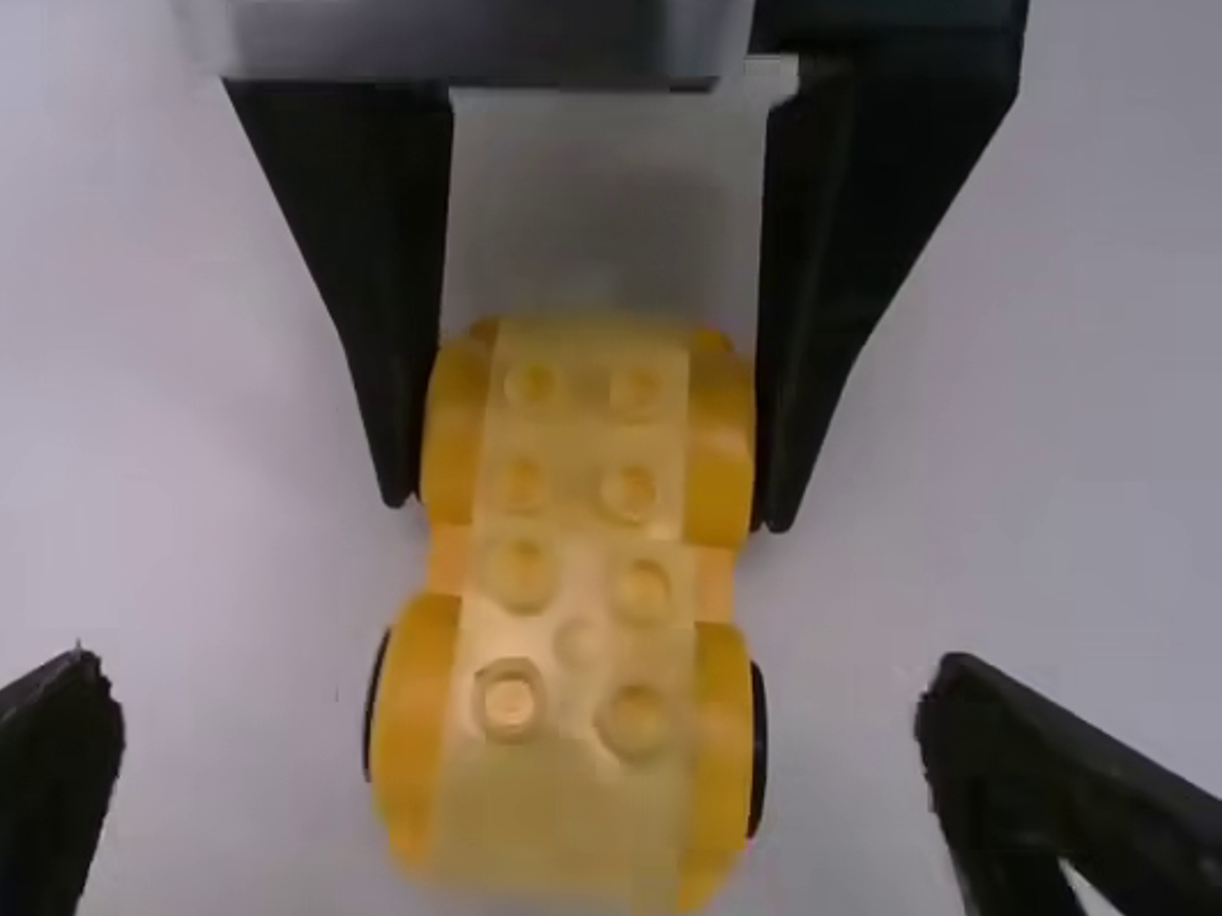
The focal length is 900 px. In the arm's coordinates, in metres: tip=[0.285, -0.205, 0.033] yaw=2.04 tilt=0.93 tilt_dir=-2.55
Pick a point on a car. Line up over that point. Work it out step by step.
Car: pixel (578, 581)
Going straight down, the gripper lands at: (544, 732)
Offset right in the image ≈ 0.005 m
Offset up in the image ≈ 0.021 m
Image right, in the arm's axes = (cos(yaw), sin(yaw)) = (cos(2.04), sin(2.04)) = (-0.452, 0.892)
Image up, in the arm's axes = (-sin(yaw), cos(yaw)) = (-0.892, -0.452)
Move = offset right * image right + offset up * image up = 0.005 * (-0.452, 0.892) + 0.021 * (-0.892, -0.452) = (-0.021, -0.005) m
Goal = tip + move = (0.285, -0.205) + (-0.021, -0.005) = (0.264, -0.210) m
Distance to move = sqrt((-0.021)^2 + (-0.005)^2) = 0.022 m
Lined up before the move (within 0.02 m)? 0.022 >= 0.02, so no
